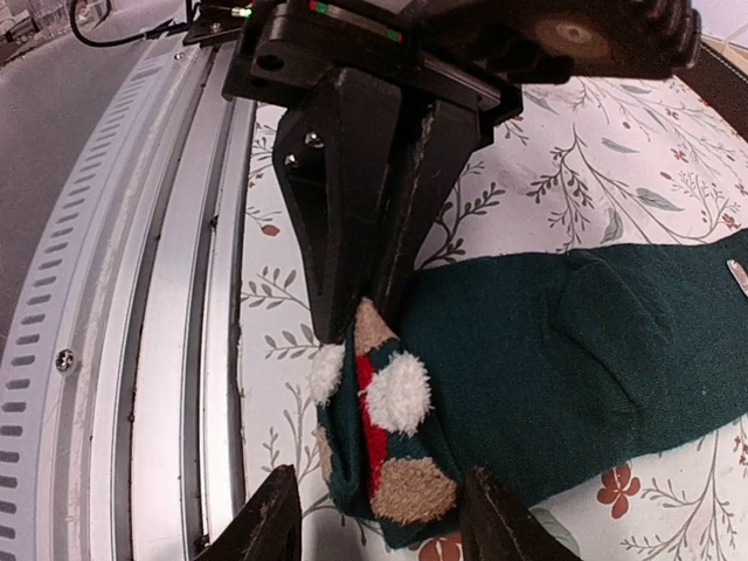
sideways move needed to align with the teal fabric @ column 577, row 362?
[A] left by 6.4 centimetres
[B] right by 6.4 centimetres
B

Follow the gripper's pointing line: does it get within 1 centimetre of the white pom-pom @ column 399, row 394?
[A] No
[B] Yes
A

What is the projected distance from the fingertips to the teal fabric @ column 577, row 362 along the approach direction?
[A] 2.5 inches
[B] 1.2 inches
B

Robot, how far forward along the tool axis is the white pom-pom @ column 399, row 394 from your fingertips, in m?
0.011 metres

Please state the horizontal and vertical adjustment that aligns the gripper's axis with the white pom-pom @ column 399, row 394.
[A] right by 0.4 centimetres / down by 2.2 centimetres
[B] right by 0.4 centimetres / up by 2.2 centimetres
B

